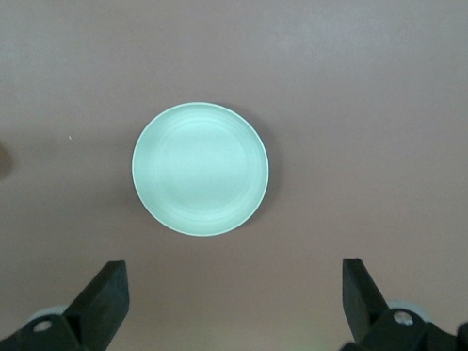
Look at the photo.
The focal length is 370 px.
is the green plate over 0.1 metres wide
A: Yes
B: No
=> A: Yes
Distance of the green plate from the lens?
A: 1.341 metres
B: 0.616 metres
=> B: 0.616 metres
